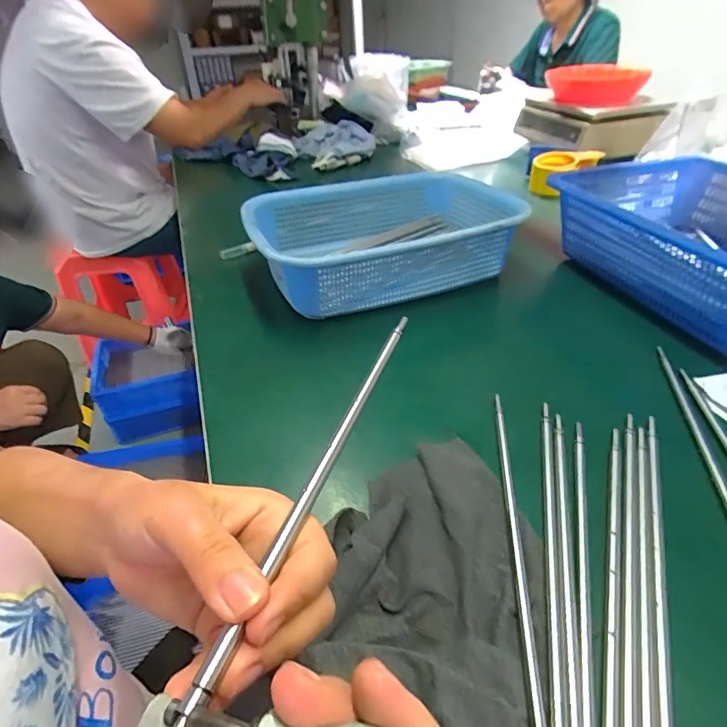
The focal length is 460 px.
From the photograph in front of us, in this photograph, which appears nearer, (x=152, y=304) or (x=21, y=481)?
(x=21, y=481)

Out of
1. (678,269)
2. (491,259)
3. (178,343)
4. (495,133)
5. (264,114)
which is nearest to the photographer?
(678,269)

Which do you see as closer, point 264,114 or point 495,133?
point 495,133

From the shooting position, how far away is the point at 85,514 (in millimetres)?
233

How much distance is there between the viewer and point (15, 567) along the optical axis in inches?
8.07

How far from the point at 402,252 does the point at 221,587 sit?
408 mm

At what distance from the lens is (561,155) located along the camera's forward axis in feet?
2.752

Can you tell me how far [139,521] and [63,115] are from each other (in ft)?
3.592

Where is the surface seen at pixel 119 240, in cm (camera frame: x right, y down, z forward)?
(-62.3, -31.4, 117.4)

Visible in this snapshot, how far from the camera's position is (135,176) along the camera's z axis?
1135 mm

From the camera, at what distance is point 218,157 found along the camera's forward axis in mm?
996

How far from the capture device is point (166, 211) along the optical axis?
1212 mm

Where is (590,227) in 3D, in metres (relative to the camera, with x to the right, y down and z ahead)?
(0.279, -0.167, 0.564)

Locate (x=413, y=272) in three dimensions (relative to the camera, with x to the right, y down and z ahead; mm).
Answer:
(59, -106, 535)

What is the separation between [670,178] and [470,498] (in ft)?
1.893

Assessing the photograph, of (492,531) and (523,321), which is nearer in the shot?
(492,531)

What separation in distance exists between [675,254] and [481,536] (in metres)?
0.373

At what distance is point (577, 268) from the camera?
2.008ft

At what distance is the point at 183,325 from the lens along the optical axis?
54.42 inches

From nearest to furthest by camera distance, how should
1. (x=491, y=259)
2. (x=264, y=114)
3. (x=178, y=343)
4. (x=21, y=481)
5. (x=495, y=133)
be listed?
1. (x=21, y=481)
2. (x=491, y=259)
3. (x=495, y=133)
4. (x=264, y=114)
5. (x=178, y=343)

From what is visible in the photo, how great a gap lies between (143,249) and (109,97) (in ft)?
1.417

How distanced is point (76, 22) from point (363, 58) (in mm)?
652

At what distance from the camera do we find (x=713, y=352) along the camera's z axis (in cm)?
44.4
